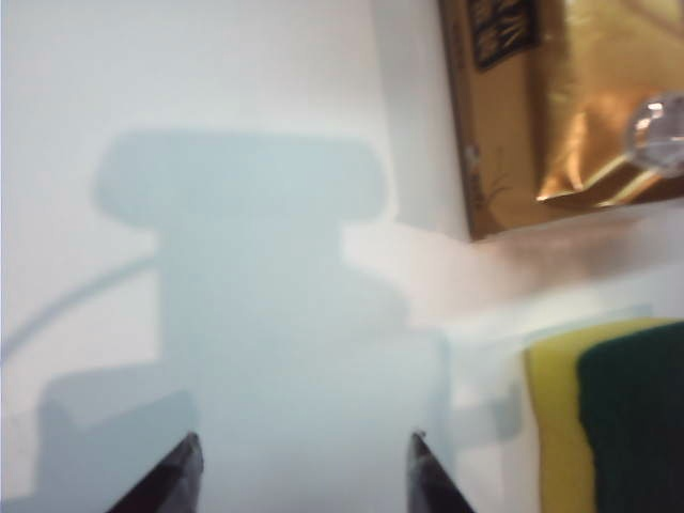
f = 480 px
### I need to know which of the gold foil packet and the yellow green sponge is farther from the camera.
yellow green sponge

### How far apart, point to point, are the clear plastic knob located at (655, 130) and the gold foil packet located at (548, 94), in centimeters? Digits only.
3.0

